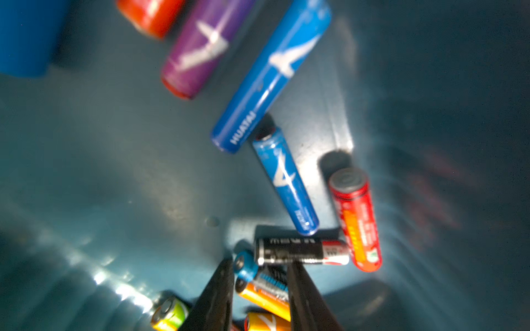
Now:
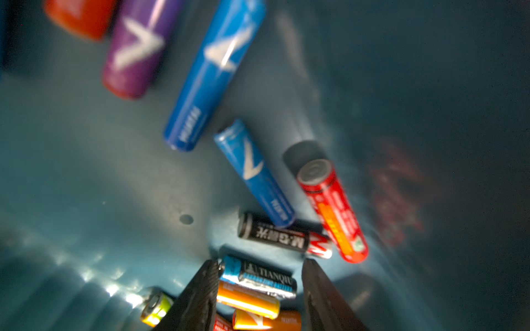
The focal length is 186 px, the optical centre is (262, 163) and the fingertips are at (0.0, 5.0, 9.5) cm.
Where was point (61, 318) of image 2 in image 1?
[74, 322]
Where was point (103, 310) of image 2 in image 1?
[113, 314]
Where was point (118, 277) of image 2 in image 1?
[129, 280]
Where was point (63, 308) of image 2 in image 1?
[75, 311]
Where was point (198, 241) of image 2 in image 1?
[218, 245]
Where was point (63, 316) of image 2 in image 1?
[76, 319]
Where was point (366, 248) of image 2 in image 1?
[380, 260]
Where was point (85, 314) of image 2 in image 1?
[96, 318]
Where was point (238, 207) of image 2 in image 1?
[263, 212]
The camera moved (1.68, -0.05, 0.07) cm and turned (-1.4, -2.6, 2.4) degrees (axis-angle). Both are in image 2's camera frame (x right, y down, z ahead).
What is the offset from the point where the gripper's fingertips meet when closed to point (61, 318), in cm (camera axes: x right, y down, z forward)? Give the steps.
Match in image 1: (74, 322)
Lens distortion: small
Without the rotation = (74, 322) rotated by (1.4, 2.6, -2.4) degrees = (100, 315)
Parallax in x = 100 - 61 = 39 px
Pixels from centre = 100 - 262 = -162 px
Depth = (focal length · move right - pixels from centre · move ahead) / parallax = (186 · 1.68 - (-162) · 0.07) / 39 = (312.48 - (-11.34)) / 39 = 323.82 / 39 = 8.3 cm
Right of the camera ≈ -9.0 cm
Down from the camera ≈ 6.5 cm
Offset = (right, down, depth) - fingertips = (-9.0, 6.5, 8.3) - (0.0, 5.0, 9.5) = (-9.0, 1.5, -1.2) cm
Would the fingertips close on that exact spot? no
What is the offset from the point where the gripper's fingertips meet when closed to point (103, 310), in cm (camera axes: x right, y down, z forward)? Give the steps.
Match in image 1: (113, 314)
Lens distortion: small
Without the rotation = (113, 314) rotated by (1.4, 2.6, -2.4) degrees = (135, 307)
Parallax in x = 135 - 103 = 32 px
Pixels from centre = 135 - 262 = -127 px
Depth = (focal length · move right - pixels from centre · move ahead) / parallax = (186 · 1.68 - (-127) · 0.07) / 32 = (312.48 - (-8.89)) / 32 = 321.37 / 32 = 10.0 cm
Right of the camera ≈ -8.6 cm
Down from the camera ≈ 7.4 cm
Offset = (right, down, depth) - fingertips = (-8.6, 7.4, 10.0) - (0.0, 5.0, 9.5) = (-8.6, 2.4, 0.5) cm
Would the fingertips close on that exact spot? no
